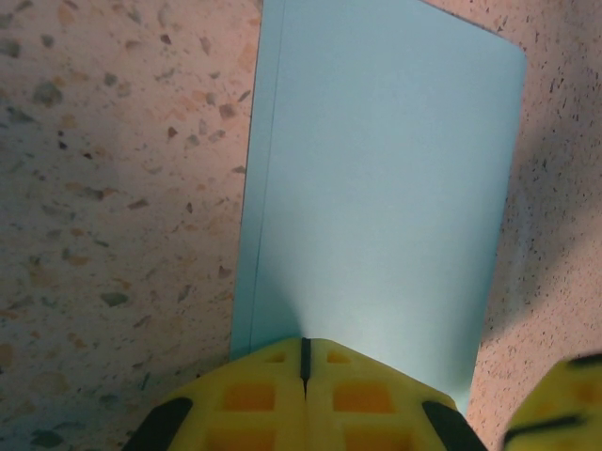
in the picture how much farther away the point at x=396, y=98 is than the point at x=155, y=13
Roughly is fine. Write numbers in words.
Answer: Four centimetres
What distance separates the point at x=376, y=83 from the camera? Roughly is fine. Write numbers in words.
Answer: Nine centimetres
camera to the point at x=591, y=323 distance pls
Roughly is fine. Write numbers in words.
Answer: Twenty-five centimetres
